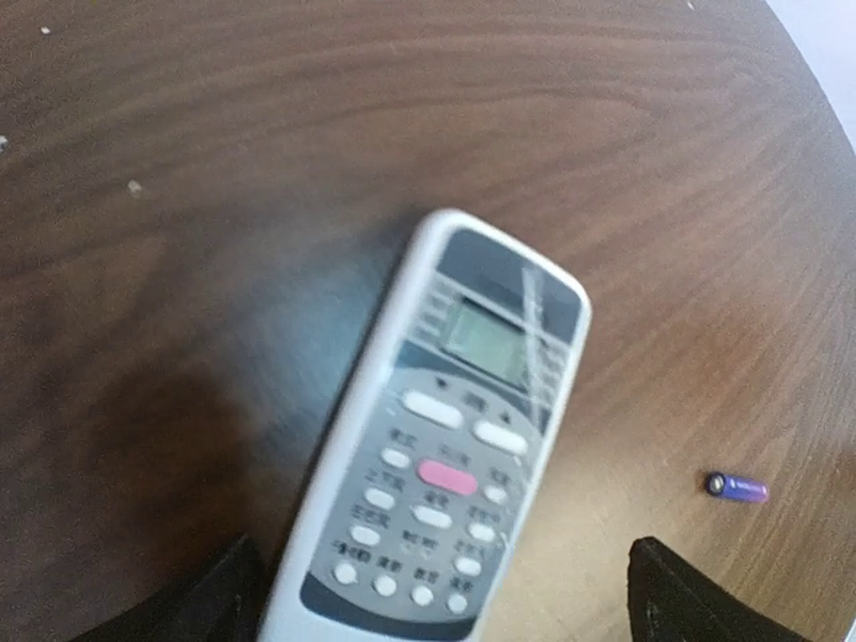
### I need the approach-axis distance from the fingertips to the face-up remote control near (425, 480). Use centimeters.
Close to 1.3 cm.

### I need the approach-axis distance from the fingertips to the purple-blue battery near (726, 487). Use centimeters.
Close to 5.1 cm.

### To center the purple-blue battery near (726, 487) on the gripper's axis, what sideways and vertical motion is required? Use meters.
You'd move 0.117 m to the right and 0.033 m down.

